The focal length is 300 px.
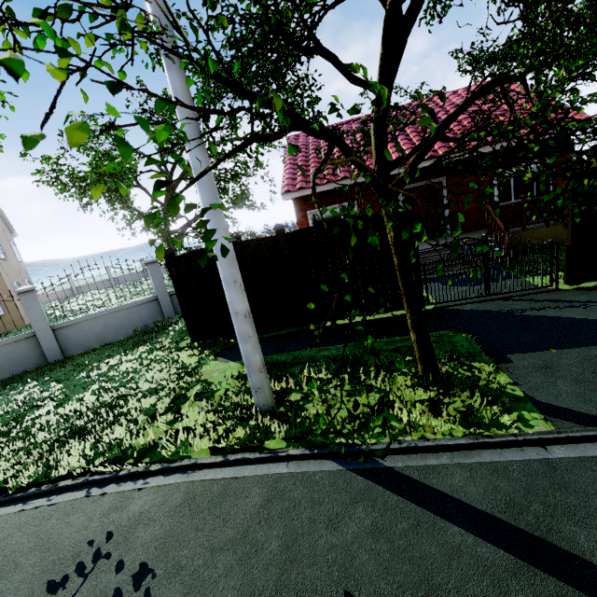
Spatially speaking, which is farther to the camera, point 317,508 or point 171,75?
point 171,75

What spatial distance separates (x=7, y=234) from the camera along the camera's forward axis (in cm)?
2209

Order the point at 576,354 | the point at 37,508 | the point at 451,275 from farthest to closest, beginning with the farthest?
1. the point at 451,275
2. the point at 576,354
3. the point at 37,508

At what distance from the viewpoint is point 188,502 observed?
340 centimetres

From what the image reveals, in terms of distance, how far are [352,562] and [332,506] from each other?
0.54 meters

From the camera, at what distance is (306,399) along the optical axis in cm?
476

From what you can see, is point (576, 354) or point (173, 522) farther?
point (576, 354)

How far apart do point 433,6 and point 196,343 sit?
8.49 meters

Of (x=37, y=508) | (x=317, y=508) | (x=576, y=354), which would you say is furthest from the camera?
(x=576, y=354)

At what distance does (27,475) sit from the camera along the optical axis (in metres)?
4.39

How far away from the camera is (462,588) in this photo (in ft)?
7.08

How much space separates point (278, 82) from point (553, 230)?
10132 millimetres

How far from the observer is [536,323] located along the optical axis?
5.42 m

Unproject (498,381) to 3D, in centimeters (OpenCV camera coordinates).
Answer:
(281, 117, 420)

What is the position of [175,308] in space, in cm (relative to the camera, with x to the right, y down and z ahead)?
(-485, 39, 1180)

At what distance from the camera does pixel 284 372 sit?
5730 mm

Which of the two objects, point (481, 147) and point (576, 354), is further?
point (481, 147)

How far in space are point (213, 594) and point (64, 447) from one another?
392 centimetres

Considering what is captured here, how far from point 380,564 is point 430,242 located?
10788 millimetres

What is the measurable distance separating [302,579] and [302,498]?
2.44 feet

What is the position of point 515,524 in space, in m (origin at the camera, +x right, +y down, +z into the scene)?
(1.80, 1.88, 2.48)

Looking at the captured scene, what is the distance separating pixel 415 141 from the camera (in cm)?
1162

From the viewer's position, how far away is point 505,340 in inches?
202
